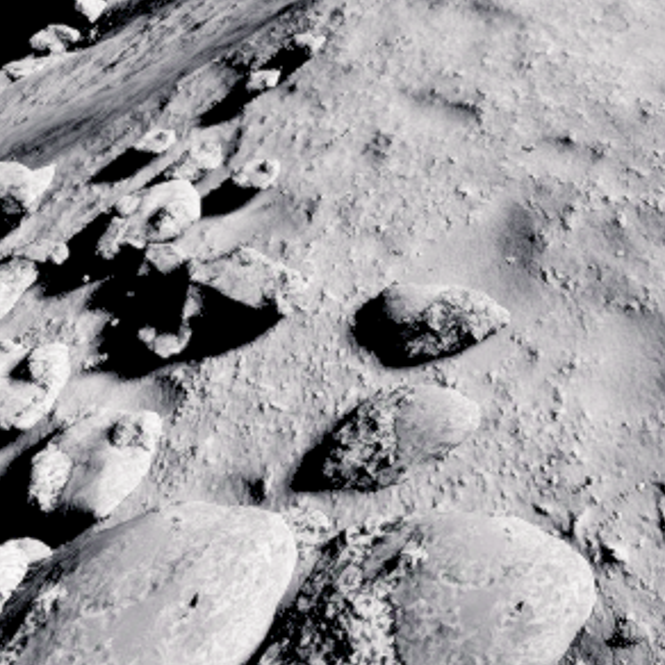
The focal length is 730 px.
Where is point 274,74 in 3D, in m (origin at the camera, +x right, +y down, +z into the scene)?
(-0.73, -3.37, 9.38)

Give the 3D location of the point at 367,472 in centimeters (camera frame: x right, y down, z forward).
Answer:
(26, 88, 494)

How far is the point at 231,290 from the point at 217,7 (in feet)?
74.0

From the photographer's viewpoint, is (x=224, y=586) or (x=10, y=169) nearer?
(x=224, y=586)

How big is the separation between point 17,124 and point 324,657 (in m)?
21.8

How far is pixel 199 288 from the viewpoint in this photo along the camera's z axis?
21.5ft

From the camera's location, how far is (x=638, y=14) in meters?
7.80

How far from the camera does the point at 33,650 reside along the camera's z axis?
4726 mm

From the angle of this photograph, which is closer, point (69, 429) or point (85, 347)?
point (69, 429)

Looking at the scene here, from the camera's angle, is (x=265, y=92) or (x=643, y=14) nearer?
(x=643, y=14)

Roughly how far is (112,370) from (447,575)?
3775 mm

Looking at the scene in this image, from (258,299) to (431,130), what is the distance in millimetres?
2821

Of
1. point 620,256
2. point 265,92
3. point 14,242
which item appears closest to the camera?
point 620,256

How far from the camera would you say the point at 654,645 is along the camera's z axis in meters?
3.66

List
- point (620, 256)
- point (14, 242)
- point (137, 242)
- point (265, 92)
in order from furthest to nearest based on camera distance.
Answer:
point (265, 92), point (14, 242), point (137, 242), point (620, 256)

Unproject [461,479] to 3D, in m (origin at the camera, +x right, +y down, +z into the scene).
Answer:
(0.83, 0.91, 4.70)

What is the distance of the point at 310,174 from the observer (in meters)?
7.85

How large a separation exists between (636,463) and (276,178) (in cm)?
511

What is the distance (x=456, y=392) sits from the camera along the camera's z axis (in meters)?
5.05

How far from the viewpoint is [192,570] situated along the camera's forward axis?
15.2 ft

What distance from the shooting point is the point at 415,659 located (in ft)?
12.8

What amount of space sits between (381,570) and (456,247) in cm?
286

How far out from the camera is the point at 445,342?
536cm
